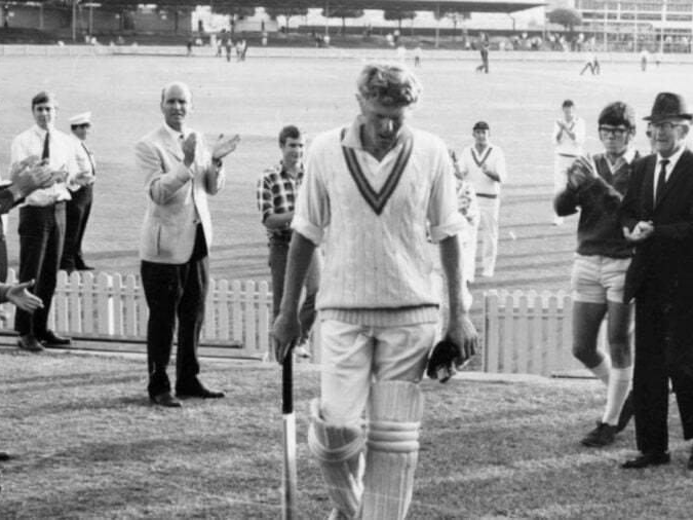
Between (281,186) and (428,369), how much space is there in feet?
14.5

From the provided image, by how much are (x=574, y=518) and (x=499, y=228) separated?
14.8m

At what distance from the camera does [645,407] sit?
23.8 feet

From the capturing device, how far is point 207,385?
30.8ft

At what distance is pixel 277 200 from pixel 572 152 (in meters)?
12.5

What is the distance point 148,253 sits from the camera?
8663mm

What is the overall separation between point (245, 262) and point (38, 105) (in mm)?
5604

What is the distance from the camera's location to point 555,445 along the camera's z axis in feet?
25.4

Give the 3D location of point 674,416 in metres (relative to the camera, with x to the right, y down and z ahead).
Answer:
(2.06, 0.98, 8.47)

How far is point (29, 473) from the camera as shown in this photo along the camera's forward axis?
7.20m

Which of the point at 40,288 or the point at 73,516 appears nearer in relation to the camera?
the point at 73,516

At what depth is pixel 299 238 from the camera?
17.9 feet

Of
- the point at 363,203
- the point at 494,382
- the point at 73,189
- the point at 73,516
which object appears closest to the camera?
the point at 363,203

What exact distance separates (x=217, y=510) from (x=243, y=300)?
5256 mm

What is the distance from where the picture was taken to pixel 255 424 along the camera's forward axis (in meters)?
8.24

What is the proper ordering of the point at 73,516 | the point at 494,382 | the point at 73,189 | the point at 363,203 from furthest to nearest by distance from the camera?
the point at 73,189 → the point at 494,382 → the point at 73,516 → the point at 363,203

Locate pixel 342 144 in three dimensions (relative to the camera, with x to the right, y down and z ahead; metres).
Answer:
(-0.02, -0.45, 5.29)

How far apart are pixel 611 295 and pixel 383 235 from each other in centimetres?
277

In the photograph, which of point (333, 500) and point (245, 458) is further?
point (245, 458)

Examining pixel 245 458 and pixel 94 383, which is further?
pixel 94 383

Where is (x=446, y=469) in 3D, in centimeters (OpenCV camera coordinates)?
(53, 111, 720)

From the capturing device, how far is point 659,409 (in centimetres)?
725

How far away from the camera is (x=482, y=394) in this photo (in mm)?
9080
